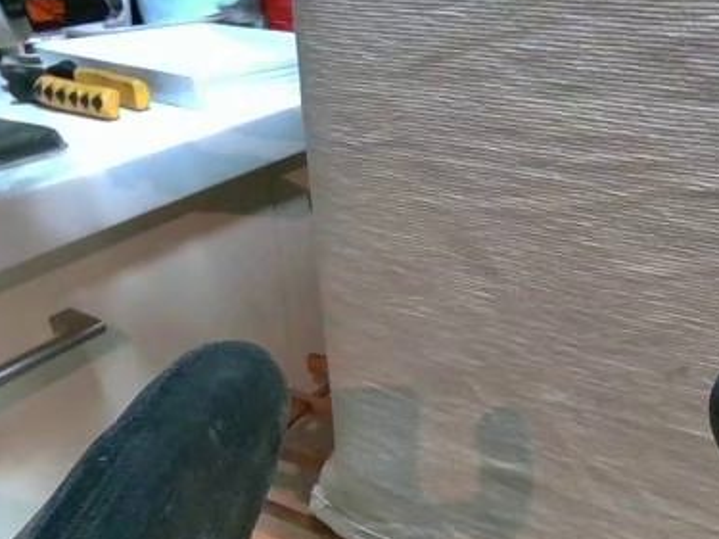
Need the farther of pixel (286, 300) and pixel (363, 0) from the camera. Reply in plain English.
Answer:
Of pixel (286, 300) and pixel (363, 0), the more remote from the camera is pixel (286, 300).
whether pixel (238, 401) is farther from the viewer than pixel (232, 194)
Return a boolean.
Answer:
False
How far does pixel (660, 463) lie from the point of view of this shot? I need it in inches. Reply in plain English.
Answer:
The depth of pixel (660, 463) is 10.0 inches.
